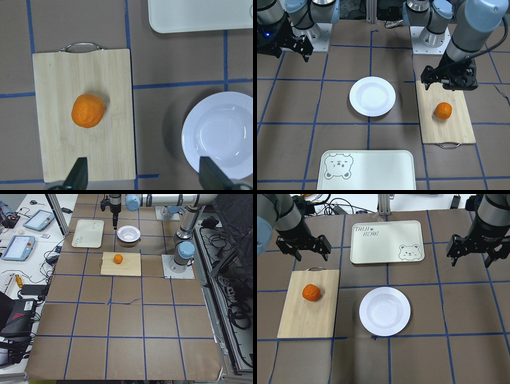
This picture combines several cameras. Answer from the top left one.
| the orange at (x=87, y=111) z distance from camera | 389 millimeters |
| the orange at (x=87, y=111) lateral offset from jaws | 98 millimeters left |
